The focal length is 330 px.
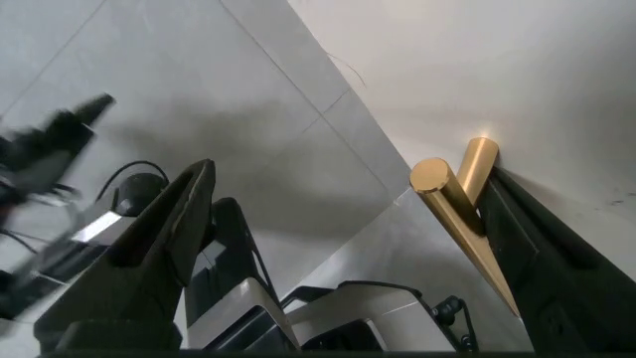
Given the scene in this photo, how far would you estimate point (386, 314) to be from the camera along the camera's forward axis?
725mm

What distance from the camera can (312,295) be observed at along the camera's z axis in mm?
851

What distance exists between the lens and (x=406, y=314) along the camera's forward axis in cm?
70.7

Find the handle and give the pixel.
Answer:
[467, 214]

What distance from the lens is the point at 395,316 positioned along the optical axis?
71.4 centimetres
